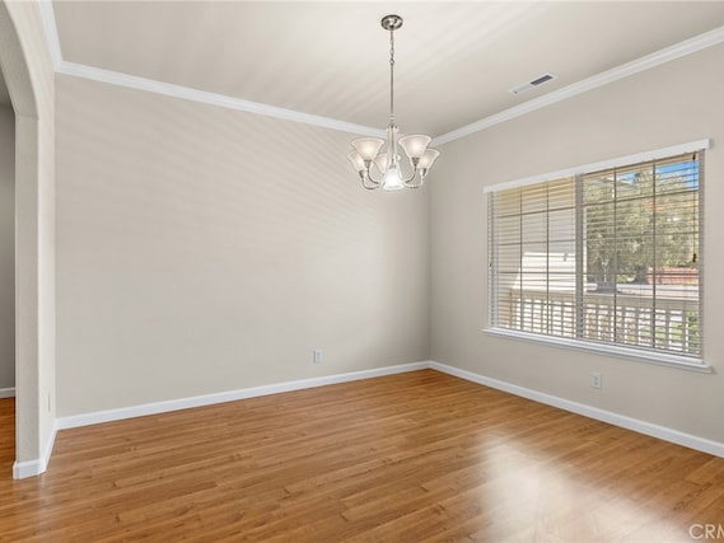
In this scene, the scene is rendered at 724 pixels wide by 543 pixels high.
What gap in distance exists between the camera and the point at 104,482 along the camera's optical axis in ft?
8.46

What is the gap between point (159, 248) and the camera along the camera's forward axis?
12.5 ft

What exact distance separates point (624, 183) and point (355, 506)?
3.22 meters

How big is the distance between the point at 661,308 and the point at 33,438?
4.46m

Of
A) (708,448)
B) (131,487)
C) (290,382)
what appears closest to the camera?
(131,487)

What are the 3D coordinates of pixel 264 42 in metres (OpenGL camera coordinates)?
(-0.71, 1.65, -3.11)

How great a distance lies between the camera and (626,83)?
3.50m

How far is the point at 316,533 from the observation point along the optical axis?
2.13 meters

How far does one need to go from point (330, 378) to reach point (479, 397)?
1582 millimetres

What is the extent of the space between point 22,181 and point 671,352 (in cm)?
458

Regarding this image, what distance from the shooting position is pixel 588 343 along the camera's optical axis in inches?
151

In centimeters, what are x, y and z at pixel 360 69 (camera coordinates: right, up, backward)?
(-1, 164, -351)

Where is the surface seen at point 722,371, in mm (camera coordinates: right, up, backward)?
(2480, -693, -3022)

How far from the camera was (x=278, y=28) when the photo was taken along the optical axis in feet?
9.59

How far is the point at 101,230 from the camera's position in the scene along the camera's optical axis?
3.56 m

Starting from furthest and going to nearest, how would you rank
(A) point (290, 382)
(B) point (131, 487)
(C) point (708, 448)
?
(A) point (290, 382)
(C) point (708, 448)
(B) point (131, 487)

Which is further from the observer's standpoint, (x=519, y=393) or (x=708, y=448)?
(x=519, y=393)

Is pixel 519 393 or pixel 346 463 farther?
pixel 519 393

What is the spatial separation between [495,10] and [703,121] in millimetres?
1709

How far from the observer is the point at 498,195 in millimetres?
4669

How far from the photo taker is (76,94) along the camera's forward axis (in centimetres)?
347

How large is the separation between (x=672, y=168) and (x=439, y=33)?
6.63 ft

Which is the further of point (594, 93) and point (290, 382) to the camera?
point (290, 382)
